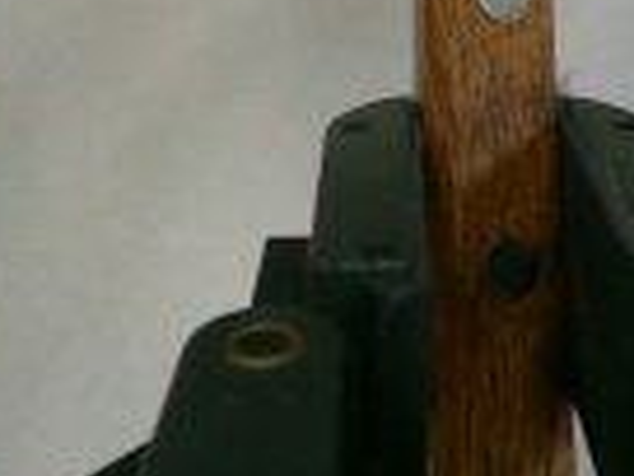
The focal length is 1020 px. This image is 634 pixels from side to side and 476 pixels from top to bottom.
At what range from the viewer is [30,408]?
17.9 cm

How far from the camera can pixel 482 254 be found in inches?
3.24

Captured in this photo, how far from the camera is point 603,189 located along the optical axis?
75 millimetres

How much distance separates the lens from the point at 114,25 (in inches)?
7.64

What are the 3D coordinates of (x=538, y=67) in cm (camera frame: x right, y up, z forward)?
(1.9, 1.5, 8.5)

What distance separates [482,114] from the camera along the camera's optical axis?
0.08m

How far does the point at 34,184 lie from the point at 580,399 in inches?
5.04

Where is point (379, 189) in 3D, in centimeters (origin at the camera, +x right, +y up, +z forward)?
(0.5, 0.4, 7.9)

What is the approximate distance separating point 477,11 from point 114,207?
0.379 ft

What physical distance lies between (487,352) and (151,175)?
11.8 cm

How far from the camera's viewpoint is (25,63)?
0.19 metres

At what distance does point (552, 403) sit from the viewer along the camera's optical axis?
82mm

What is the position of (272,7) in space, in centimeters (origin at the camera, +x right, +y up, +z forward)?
(-0.9, 4.6, 20.1)

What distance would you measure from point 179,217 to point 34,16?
0.05 metres

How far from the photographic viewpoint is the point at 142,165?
19.0 centimetres

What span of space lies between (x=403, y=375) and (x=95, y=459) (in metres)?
0.12

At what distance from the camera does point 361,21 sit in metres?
0.20

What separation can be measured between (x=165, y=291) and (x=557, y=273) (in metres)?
0.11
